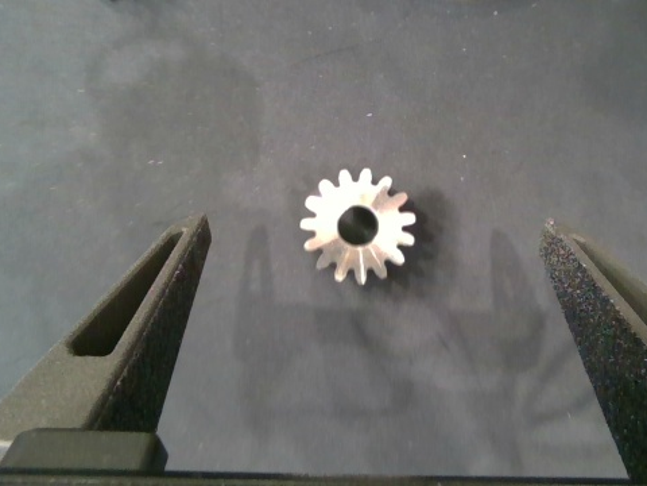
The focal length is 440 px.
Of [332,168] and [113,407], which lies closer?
[113,407]

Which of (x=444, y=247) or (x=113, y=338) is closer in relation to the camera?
(x=113, y=338)

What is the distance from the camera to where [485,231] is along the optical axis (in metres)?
0.18

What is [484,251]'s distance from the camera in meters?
0.18

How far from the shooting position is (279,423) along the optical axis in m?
0.19

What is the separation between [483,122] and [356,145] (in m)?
0.05

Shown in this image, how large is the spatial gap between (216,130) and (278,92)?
3.1 cm

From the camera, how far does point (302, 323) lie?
0.19 metres

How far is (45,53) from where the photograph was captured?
18.8cm

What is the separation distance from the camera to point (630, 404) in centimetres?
8.3

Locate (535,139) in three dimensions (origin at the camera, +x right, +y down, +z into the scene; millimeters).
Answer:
(90, -44, 181)

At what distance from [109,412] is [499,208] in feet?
0.53

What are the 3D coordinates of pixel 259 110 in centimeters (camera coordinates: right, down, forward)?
(-2.7, -5.6, 18.6)

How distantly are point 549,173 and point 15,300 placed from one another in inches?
9.39

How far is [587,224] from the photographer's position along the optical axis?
7.18 inches

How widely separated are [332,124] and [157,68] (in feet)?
0.26

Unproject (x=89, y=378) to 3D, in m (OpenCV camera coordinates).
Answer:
(-0.039, 0.022, 0.073)

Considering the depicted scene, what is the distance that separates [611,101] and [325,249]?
0.446 feet

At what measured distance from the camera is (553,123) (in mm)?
181

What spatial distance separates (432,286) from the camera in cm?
18.7
